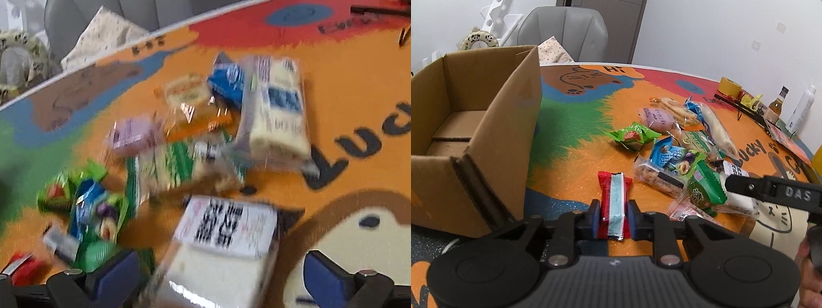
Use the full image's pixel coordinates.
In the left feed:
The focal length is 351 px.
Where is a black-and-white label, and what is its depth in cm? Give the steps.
Pixel: (229, 227)
Endpoints: (181, 219), (272, 234)
Apparent size = √((272 − 181)² + (234 − 219)²) = 92 px
Physical size ≈ 4.0 cm
Depth = focal length × physical size / apparent size = 351 × 4.0 / 92 = 15.3 cm
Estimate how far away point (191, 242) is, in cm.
14.5
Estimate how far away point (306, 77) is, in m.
0.313
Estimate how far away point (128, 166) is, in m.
0.254
